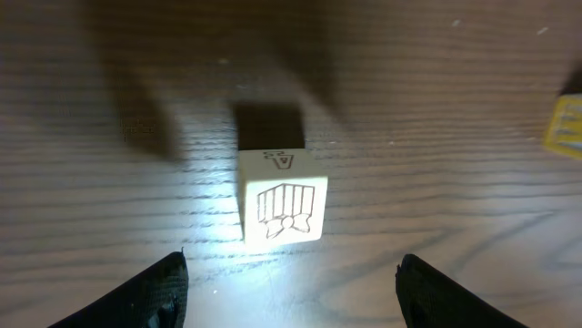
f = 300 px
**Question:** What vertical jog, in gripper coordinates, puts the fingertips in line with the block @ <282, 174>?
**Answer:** Up: 2.3 cm

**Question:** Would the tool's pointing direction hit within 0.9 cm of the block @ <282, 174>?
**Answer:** No

